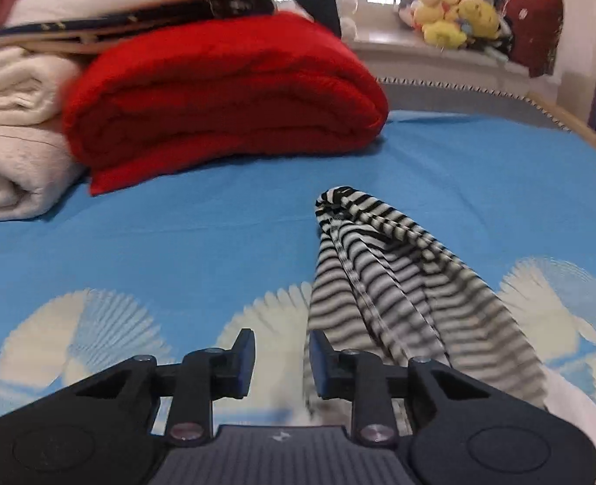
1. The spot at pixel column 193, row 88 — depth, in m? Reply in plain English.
In camera coordinates, the spot at pixel column 193, row 88 has a depth of 0.439m.
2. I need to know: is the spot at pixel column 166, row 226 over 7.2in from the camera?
yes
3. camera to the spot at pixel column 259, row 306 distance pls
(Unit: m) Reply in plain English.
From where the picture was taken, the spot at pixel column 259, row 306 is about 0.350m away.
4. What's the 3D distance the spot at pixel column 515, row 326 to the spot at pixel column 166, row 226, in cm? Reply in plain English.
The spot at pixel column 515, row 326 and the spot at pixel column 166, row 226 are 46.3cm apart.
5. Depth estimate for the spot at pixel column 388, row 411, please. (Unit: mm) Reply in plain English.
Seen from the camera, the spot at pixel column 388, row 411 lies at a depth of 66mm.
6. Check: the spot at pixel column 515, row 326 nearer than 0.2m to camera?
no
